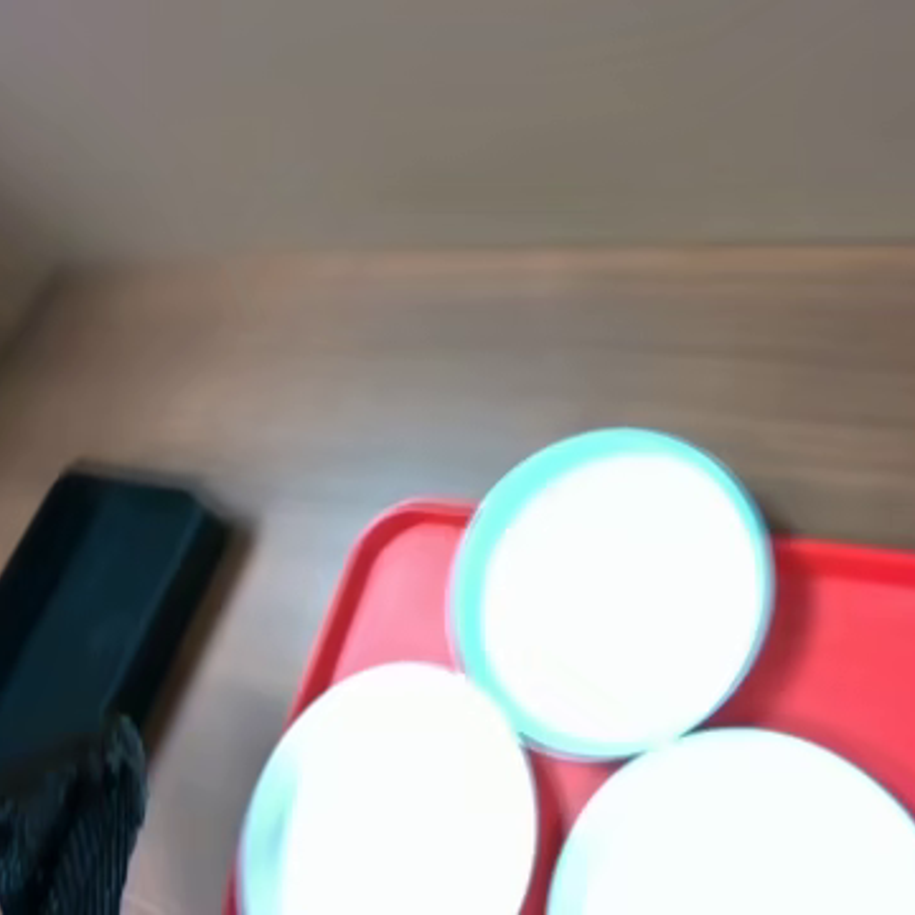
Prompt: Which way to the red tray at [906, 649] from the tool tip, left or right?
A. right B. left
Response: A. right

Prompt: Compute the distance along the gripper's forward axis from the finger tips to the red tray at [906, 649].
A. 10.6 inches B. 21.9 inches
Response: A. 10.6 inches

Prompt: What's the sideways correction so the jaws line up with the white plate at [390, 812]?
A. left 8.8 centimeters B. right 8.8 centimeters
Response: A. left 8.8 centimeters

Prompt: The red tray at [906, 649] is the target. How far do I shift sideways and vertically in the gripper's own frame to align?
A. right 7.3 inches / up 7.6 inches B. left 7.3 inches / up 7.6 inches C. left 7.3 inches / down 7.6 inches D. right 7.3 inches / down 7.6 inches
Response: D. right 7.3 inches / down 7.6 inches

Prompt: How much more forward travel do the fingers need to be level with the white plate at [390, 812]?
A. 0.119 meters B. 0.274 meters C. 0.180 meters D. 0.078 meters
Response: B. 0.274 meters

